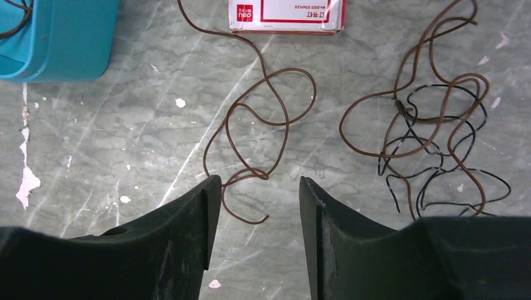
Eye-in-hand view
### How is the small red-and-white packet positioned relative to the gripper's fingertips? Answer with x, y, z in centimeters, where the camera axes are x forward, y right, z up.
(1.9, 2.2, 10.1)

